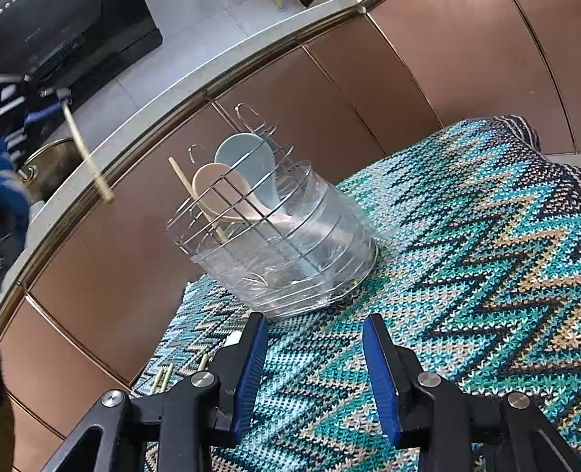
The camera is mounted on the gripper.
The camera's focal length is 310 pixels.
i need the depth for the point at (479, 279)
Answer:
That's 157 millimetres.
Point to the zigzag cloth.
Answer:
(483, 302)
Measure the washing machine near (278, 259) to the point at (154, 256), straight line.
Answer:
I can't see the washing machine here.
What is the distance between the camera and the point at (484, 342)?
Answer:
Close to 126 millimetres.
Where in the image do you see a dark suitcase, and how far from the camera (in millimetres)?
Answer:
I don't see the dark suitcase anywhere in the frame.
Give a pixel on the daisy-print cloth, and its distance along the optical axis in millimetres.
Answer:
I can't answer that: there isn't a daisy-print cloth in the photo.
